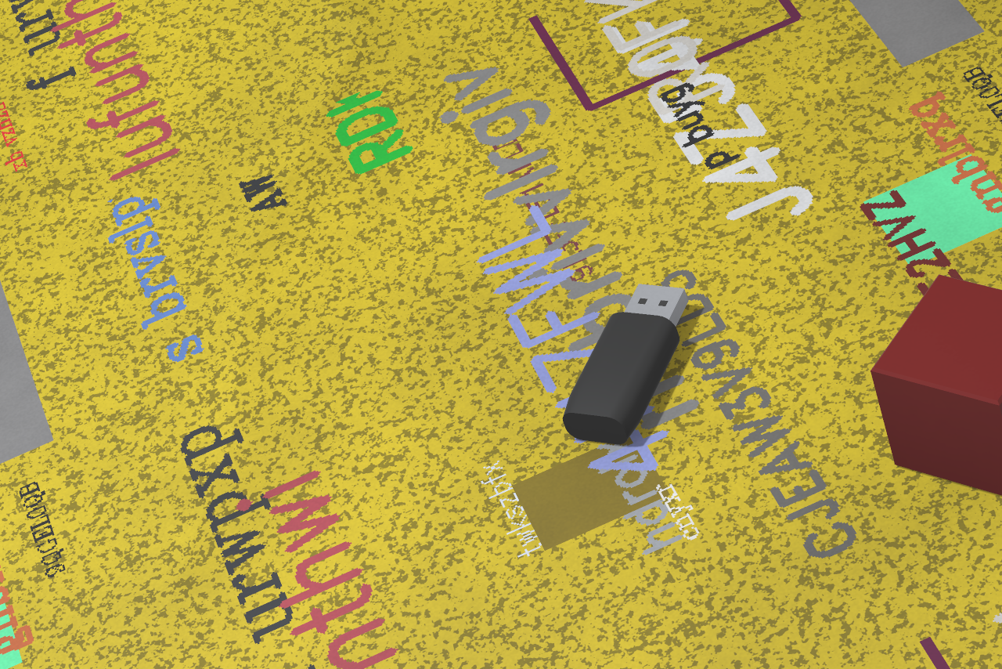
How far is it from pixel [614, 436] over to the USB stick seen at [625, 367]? 17 mm
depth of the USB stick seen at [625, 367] 703 mm
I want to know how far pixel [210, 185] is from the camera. 809 mm
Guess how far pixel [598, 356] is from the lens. 708 mm
